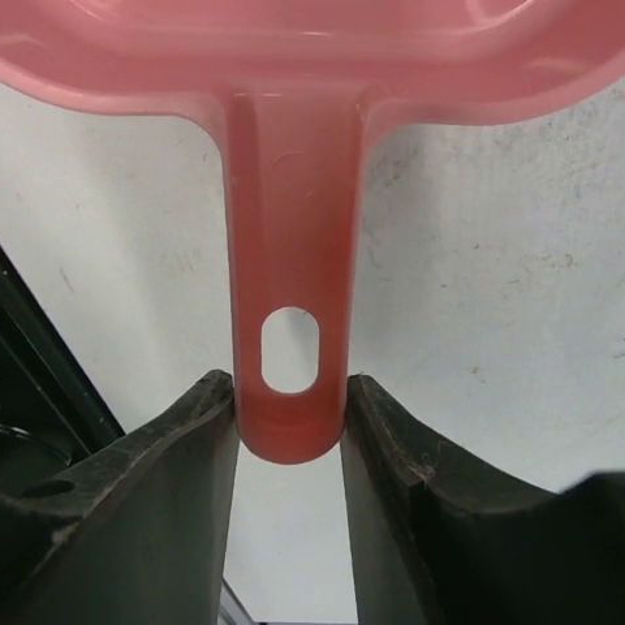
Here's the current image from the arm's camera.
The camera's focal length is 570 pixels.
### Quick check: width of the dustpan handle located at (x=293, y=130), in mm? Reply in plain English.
The estimated width of the dustpan handle located at (x=293, y=130) is 26mm.

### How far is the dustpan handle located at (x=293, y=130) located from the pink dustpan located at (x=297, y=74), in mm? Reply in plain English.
The actual distance between the dustpan handle located at (x=293, y=130) and the pink dustpan located at (x=297, y=74) is close to 12mm.

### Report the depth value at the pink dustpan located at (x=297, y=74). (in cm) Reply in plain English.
The range from the camera to the pink dustpan located at (x=297, y=74) is 10.8cm.

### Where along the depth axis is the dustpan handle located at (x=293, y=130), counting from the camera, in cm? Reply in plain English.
The distance between the lens and the dustpan handle located at (x=293, y=130) is 10.6cm.

